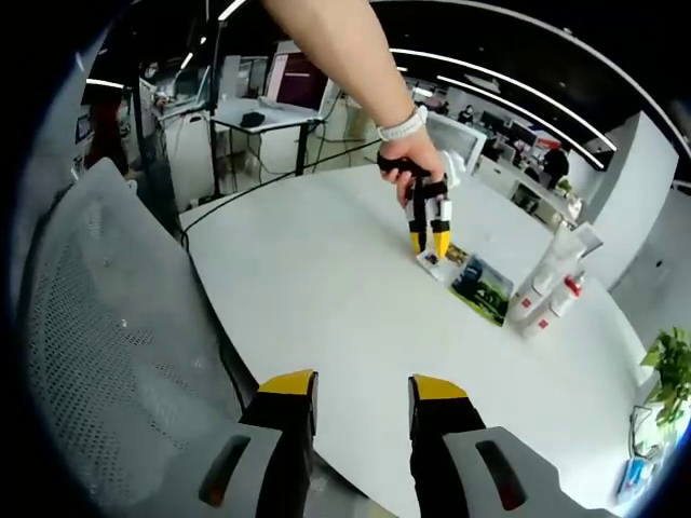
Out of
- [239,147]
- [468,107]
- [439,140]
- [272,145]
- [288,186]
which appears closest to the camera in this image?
[288,186]

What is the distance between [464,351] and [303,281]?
0.797 ft

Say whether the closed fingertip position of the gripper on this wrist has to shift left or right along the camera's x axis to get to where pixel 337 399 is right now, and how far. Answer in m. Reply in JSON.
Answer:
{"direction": "left", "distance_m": 0.034}

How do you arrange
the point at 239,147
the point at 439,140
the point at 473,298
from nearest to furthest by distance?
the point at 473,298, the point at 439,140, the point at 239,147

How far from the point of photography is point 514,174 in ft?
6.016

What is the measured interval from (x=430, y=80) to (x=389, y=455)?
6.850m

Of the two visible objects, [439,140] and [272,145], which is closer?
[439,140]

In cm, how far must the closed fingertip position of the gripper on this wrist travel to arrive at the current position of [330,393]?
11.7

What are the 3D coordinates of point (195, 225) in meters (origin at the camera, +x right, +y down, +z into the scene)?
(-0.304, -0.084, 0.339)

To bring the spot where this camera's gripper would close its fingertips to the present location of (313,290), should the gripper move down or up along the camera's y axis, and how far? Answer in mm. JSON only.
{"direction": "up", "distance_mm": 28}

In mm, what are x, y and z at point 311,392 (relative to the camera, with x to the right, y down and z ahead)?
(-21, 52, 87)

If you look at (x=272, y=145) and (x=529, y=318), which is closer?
(x=529, y=318)

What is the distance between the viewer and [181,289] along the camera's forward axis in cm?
23.4

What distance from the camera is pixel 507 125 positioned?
3353mm

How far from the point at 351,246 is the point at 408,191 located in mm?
133

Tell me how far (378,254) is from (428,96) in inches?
250.79

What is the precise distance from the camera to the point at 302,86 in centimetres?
54.6

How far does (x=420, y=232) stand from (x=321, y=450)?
34.0cm

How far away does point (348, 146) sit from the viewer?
322.3 cm

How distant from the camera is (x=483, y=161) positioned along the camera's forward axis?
71.84 inches

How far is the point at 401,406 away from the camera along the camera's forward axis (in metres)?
0.213

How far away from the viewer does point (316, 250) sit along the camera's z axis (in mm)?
356

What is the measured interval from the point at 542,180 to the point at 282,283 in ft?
12.952

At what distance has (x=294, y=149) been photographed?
1.818 m

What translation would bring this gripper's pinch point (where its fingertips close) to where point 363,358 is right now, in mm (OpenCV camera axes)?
(-7, 45, 119)

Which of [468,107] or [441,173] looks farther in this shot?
[468,107]

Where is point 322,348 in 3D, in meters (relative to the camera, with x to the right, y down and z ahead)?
(-0.043, 0.088, 0.246)
